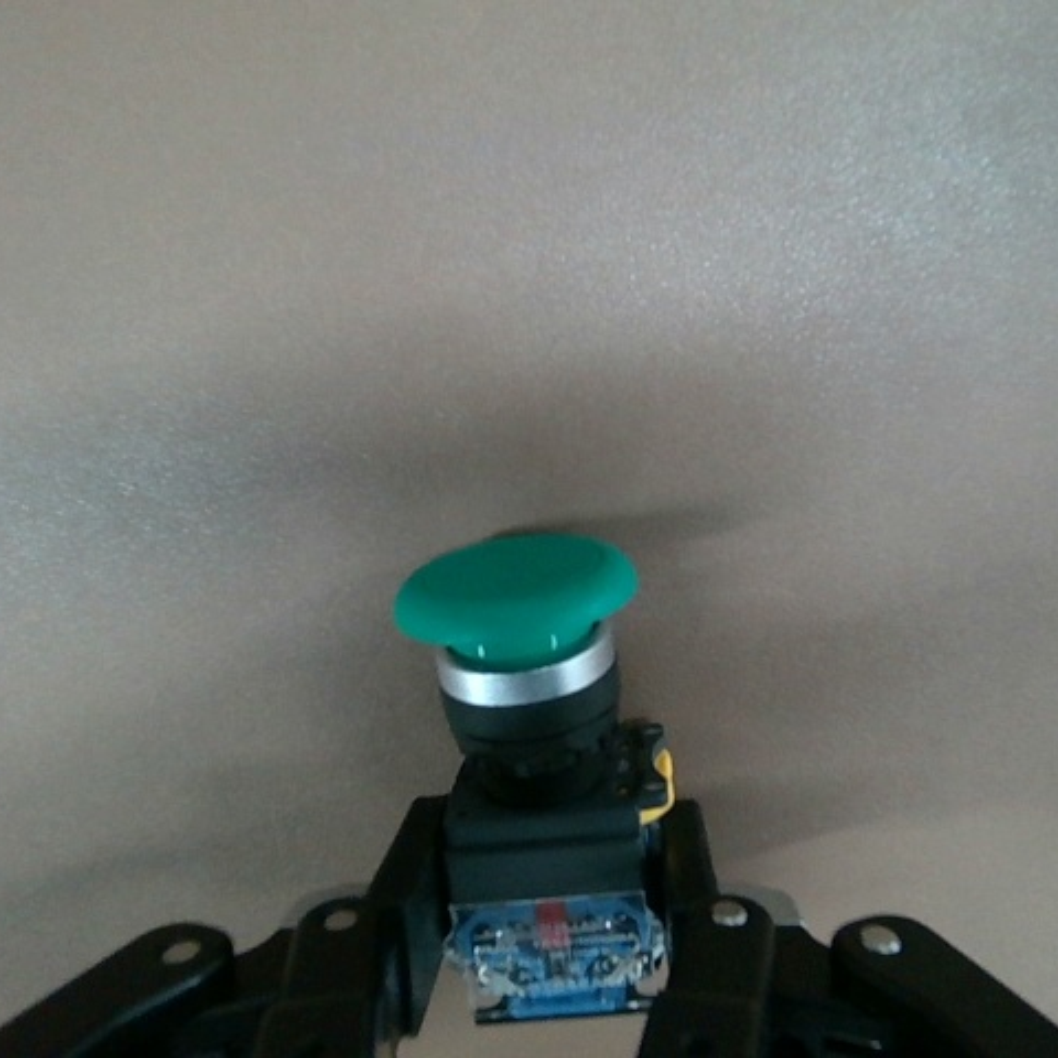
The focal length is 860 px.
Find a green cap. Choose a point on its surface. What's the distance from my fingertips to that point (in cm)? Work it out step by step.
Where the fingertips would meet: pixel (555, 843), depth ≈ 16.4 cm
Green cap: pixel (514, 605), depth ≈ 12.5 cm
Ahead = object depth - fingertip depth = 12.5 - 16.4 = -3.9 cm
Right of the fingertips ≈ -0.3 cm
Down from the fingertips ≈ -4.9 cm
Total distance = √(ahead² + right² + down²) = √((-3.9)² + (-0.3)² + (-4.9)²) = 6.3 cm
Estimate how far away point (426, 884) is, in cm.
13.3
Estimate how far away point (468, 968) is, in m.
0.14
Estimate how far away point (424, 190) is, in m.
0.13
